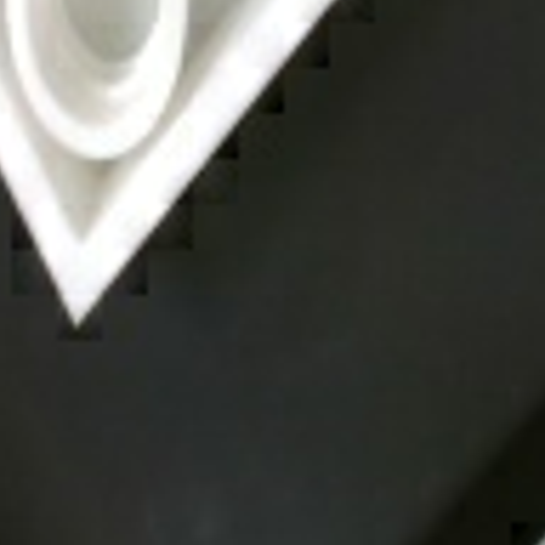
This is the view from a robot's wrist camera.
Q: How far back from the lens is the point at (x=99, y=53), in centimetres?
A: 19.0cm.
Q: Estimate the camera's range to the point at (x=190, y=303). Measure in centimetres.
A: 20.4cm.
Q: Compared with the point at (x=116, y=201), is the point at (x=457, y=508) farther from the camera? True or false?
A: True.
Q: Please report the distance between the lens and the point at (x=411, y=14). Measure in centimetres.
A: 19.4cm.
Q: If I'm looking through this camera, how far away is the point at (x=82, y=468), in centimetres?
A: 21.0cm.
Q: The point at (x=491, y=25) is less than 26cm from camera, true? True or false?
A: True.
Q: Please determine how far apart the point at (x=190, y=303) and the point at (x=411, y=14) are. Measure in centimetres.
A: 6.1cm.
